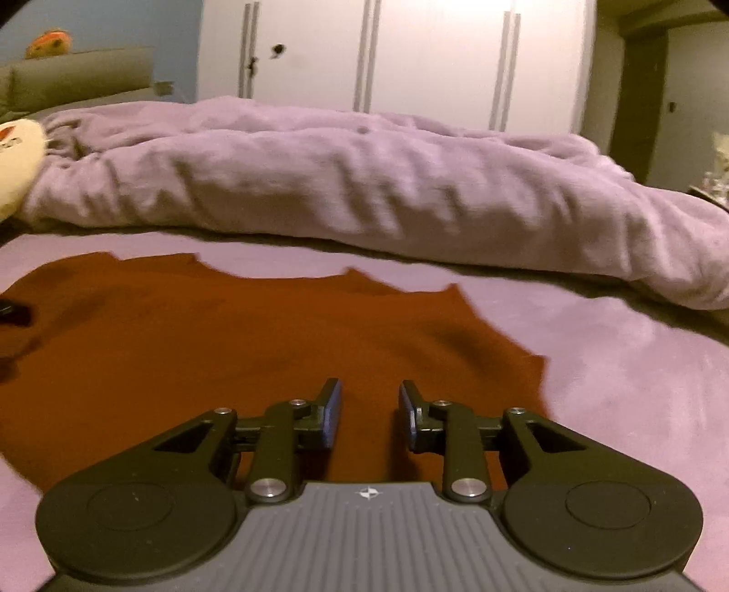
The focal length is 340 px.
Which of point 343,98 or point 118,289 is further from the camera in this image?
point 343,98

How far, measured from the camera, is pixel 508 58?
142.7 cm

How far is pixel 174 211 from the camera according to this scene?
39.0 centimetres

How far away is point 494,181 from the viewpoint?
331 mm

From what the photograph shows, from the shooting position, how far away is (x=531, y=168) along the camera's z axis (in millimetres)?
323

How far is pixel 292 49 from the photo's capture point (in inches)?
64.04

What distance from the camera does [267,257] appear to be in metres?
0.353

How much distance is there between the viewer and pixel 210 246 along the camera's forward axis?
376 mm

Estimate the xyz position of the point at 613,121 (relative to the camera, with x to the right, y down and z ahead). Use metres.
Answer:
(2.695, -2.061, 2.598)

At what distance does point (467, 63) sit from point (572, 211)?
5.886 feet

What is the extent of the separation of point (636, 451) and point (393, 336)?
7.68 inches

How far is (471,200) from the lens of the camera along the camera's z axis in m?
0.331

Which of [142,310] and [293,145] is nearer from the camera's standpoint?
[142,310]

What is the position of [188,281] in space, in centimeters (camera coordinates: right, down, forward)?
(-16.2, -2.4, 27.6)

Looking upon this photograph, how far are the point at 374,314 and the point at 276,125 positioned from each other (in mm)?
515

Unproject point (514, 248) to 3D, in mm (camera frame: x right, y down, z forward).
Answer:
(159, -65, 345)

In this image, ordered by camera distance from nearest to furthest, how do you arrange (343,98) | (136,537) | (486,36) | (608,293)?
(136,537)
(608,293)
(486,36)
(343,98)

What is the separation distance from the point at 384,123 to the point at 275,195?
1.280 feet

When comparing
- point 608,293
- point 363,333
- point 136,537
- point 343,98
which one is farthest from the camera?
point 343,98

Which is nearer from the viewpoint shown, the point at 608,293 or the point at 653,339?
the point at 653,339

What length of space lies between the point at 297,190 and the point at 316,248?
0.228ft

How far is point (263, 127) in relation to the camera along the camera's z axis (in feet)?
1.857

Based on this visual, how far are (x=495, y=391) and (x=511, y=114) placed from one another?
78.16 inches
